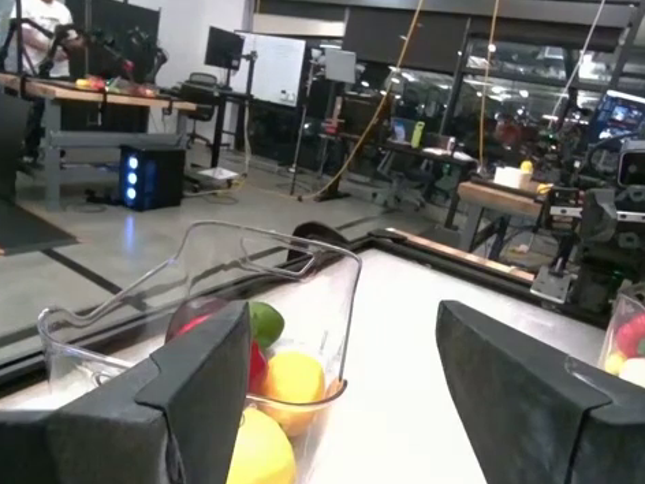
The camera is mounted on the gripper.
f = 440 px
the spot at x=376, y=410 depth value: 0.40m
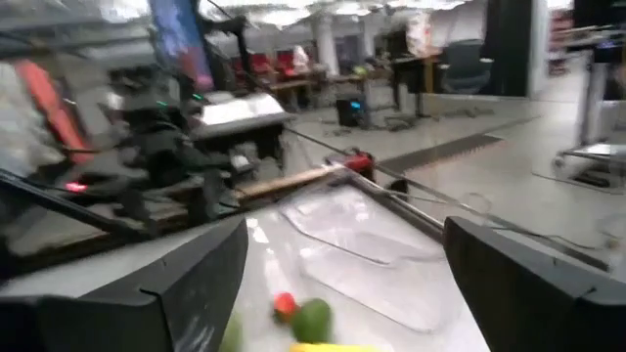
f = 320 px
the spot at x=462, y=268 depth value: 0.10m
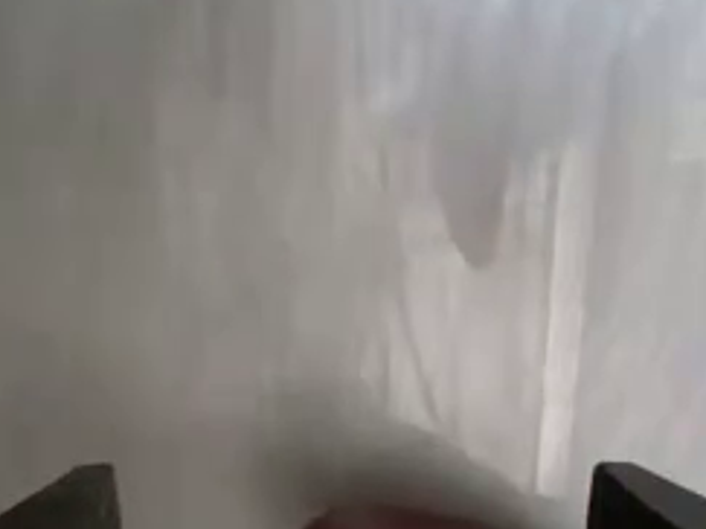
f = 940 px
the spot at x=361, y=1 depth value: 0.11m
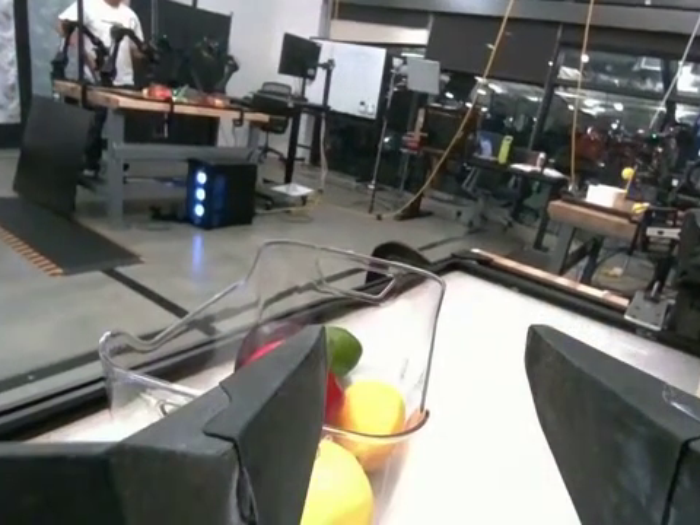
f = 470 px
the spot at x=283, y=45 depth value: 3.56m
